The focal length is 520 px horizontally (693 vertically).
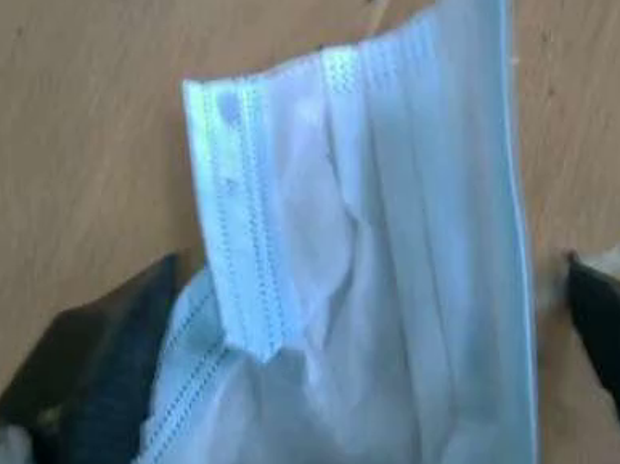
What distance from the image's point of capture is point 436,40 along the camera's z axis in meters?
0.141

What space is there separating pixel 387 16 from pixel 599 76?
0.057 meters

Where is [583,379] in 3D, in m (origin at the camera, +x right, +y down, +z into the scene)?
(0.066, 0.026, 0.121)

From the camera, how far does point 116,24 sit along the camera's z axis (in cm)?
16.2

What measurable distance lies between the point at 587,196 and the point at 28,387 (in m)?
0.127

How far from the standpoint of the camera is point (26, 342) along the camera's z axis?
0.468 ft

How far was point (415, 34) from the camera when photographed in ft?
0.466

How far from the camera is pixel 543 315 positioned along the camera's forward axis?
0.126 m

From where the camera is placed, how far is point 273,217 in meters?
0.135

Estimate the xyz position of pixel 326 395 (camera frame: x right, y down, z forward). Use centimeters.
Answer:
(0.4, 3.0, 12.6)

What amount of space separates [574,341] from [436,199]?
0.139ft

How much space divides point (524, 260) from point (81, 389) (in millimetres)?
101

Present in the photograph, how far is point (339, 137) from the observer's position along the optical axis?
140mm

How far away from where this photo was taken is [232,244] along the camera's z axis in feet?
0.435

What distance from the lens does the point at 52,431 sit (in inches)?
2.96

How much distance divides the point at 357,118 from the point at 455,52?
0.096 feet

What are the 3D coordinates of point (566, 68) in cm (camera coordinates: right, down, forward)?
(6.7, -3.2, 13.7)

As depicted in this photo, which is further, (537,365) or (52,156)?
(52,156)

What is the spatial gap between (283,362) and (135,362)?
40 millimetres
